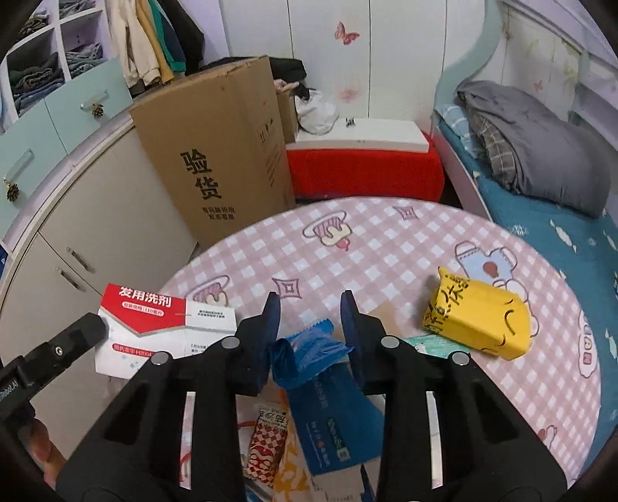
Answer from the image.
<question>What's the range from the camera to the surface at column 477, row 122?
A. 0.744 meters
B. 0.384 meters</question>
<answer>A. 0.744 meters</answer>
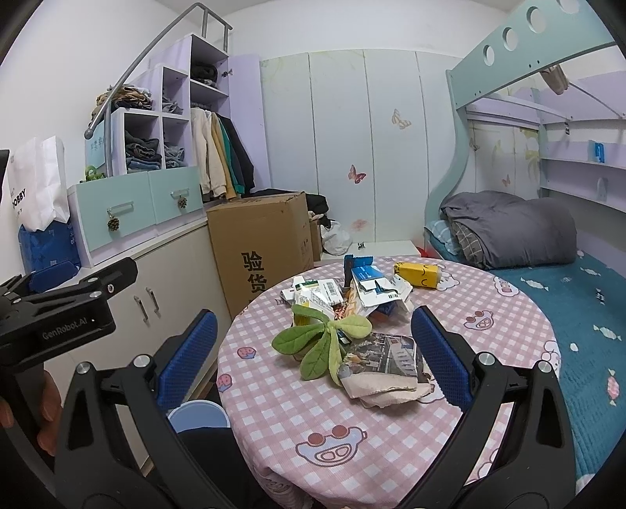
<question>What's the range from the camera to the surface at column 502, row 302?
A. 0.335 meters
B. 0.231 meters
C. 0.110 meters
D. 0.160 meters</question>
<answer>A. 0.335 meters</answer>
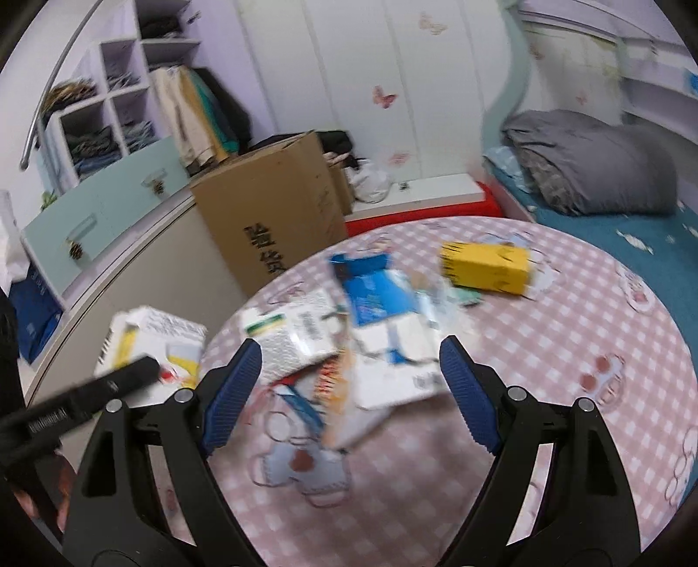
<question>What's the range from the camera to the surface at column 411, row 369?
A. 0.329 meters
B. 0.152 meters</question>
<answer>B. 0.152 meters</answer>
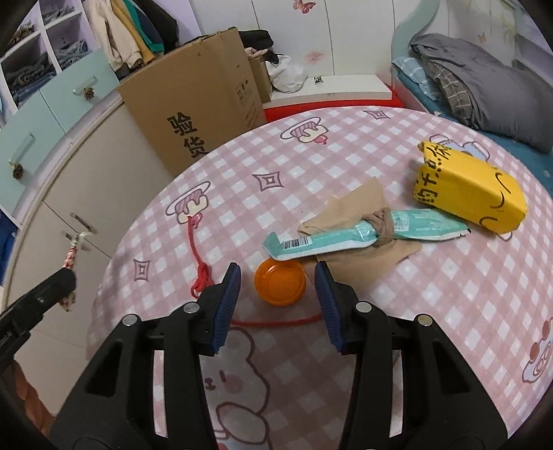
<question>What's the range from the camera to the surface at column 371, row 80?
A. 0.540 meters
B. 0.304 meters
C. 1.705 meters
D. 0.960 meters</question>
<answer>D. 0.960 meters</answer>
